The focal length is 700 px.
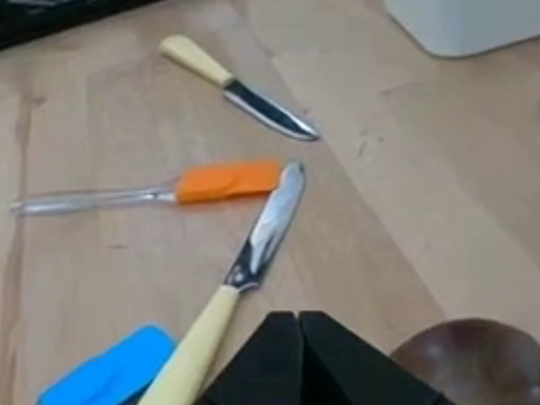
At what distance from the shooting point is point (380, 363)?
3.33 inches

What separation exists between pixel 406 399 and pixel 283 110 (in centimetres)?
39.3

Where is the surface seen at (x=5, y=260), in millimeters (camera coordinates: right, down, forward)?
(-152, 33, 387)

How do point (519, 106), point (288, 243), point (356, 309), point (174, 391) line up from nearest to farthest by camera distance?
point (174, 391) → point (356, 309) → point (288, 243) → point (519, 106)

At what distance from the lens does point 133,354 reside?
0.30 meters

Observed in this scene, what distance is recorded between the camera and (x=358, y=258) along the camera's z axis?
32.9cm

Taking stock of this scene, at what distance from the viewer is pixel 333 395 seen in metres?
0.08

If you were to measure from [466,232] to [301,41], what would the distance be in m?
0.26

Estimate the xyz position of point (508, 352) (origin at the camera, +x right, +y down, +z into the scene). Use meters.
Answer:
(0.082, 0.052, 0.244)

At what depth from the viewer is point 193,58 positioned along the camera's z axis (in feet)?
1.76

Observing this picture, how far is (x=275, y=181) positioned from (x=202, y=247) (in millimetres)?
59

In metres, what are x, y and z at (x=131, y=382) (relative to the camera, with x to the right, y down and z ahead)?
(-0.058, 0.075, 0.285)

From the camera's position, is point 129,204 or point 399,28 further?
point 399,28

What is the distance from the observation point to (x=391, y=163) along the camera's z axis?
384 millimetres

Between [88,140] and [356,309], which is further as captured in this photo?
[88,140]

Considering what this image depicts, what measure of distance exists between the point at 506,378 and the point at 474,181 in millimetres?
141

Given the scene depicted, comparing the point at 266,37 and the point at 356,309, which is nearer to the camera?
the point at 356,309

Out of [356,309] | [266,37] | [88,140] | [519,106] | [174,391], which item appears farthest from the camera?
[266,37]

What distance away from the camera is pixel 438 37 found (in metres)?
0.46

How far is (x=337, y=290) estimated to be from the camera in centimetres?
31.5

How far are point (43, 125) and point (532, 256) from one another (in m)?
0.36

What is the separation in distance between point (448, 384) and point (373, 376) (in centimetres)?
17.2

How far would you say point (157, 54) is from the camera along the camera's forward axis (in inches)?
22.83
